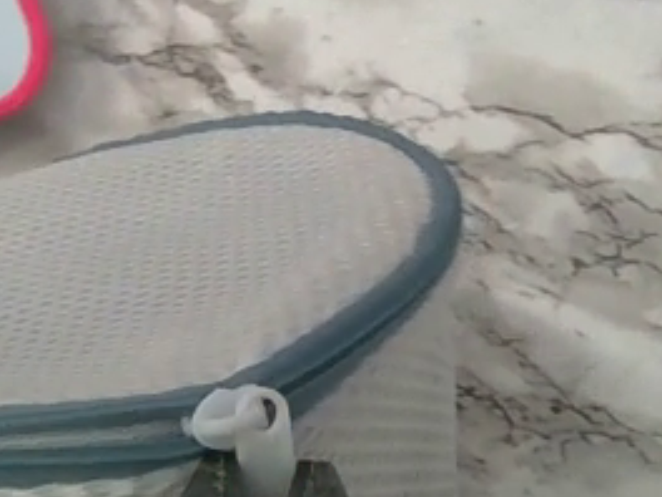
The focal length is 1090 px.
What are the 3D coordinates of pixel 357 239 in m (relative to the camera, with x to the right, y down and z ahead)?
(0.004, -0.001, 0.185)

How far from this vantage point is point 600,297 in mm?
325

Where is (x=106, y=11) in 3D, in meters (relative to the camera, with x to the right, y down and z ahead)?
(-0.085, -0.088, 0.417)

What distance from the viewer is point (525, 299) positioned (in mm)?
333

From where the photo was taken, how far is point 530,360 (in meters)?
0.327

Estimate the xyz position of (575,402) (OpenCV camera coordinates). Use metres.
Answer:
(0.072, 0.046, 0.319)

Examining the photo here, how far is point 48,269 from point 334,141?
6.7 centimetres

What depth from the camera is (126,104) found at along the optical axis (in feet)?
1.321

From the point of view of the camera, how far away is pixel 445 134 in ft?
1.172

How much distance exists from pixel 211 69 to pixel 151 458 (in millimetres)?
266

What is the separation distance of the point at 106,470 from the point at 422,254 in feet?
0.212

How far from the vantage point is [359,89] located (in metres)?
0.372

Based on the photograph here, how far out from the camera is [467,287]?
341 mm

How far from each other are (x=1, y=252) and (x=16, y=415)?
0.198 feet

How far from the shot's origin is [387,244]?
0.183 m

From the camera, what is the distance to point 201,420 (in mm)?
140

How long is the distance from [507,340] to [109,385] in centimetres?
19.5
